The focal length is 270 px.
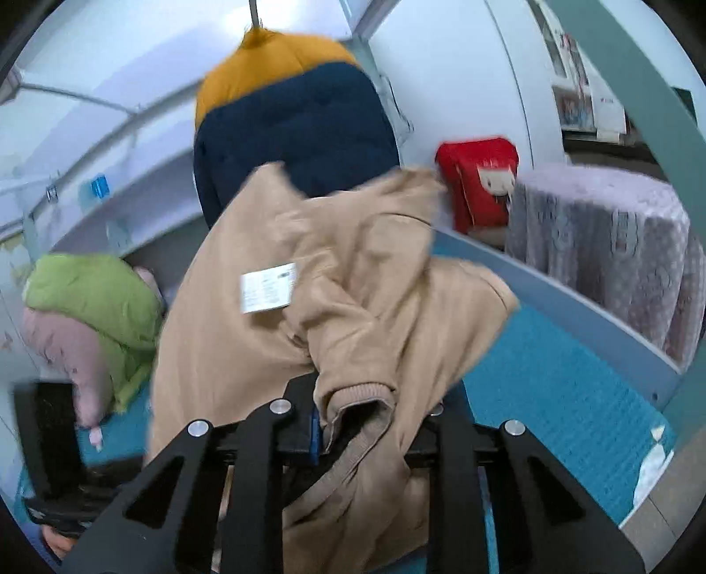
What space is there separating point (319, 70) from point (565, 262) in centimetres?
75.2

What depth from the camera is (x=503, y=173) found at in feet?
2.987

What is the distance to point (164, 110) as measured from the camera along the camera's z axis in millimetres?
755

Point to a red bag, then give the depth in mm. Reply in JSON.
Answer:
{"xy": [481, 181], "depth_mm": 938}

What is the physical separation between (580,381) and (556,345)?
0.257 ft

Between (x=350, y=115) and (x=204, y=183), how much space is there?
0.441 metres

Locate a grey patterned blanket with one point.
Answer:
[605,247]

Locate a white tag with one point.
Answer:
[268, 287]

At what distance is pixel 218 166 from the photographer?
2.024ft

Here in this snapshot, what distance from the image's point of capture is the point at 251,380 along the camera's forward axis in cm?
10.0

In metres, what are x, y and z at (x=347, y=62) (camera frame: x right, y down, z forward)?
(-0.014, -0.618, 0.554)

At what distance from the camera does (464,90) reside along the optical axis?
97.4cm

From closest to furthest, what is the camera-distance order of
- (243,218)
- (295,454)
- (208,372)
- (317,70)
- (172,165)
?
(295,454), (208,372), (243,218), (317,70), (172,165)

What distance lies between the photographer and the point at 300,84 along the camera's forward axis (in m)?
0.571

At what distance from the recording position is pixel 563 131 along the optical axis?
1046 millimetres

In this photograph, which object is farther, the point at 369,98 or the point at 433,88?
the point at 433,88

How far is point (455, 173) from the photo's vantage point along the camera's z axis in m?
1.002

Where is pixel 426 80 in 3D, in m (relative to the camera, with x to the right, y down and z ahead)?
(0.329, -0.949, 0.935)

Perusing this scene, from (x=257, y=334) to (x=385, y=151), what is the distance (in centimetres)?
69.5

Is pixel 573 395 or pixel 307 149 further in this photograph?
pixel 307 149
